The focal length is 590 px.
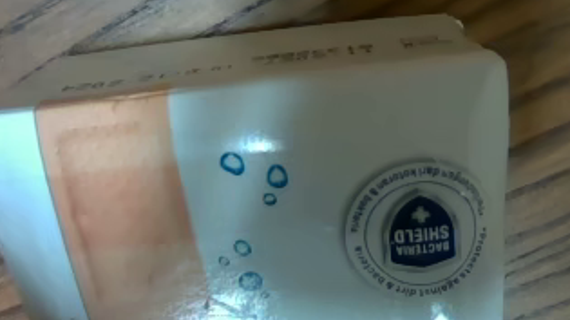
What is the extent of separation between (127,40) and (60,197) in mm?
41

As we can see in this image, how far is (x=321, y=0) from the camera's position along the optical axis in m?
0.113

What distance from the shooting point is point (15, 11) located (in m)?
0.117

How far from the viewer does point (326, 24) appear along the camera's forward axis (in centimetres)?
11.5

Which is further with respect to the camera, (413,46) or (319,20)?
(319,20)

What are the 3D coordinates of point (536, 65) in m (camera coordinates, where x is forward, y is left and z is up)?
(0.116, -0.052, 0.019)

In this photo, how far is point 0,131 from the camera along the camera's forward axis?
3.49 inches

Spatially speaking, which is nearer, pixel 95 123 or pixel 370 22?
pixel 95 123

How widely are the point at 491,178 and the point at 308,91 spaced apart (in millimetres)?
28

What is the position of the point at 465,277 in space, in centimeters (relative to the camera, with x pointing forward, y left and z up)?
(8.4, -2.7, -1.7)

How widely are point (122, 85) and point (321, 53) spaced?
3.0 cm

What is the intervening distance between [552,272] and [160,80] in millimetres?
101

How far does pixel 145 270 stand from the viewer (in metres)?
0.091

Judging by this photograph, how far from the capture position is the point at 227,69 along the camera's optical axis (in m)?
0.088

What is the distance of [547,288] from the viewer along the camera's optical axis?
135 mm

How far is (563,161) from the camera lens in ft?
0.404

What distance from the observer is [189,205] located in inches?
3.40

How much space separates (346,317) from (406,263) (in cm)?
1.3

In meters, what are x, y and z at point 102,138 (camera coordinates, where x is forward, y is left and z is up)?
(0.085, 0.025, 0.003)

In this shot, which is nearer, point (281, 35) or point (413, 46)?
point (413, 46)
